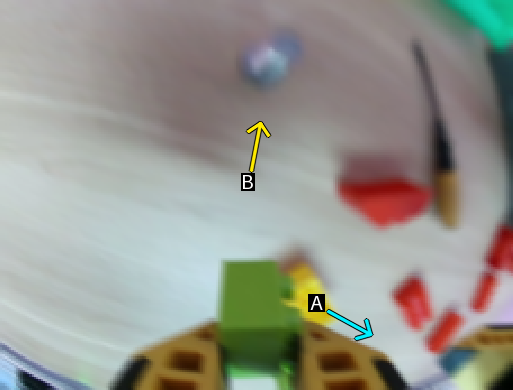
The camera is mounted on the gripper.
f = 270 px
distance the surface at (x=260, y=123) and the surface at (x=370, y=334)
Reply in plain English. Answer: Just about 229 mm.
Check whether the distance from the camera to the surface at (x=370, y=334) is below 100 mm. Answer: No
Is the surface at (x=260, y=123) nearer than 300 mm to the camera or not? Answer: Yes
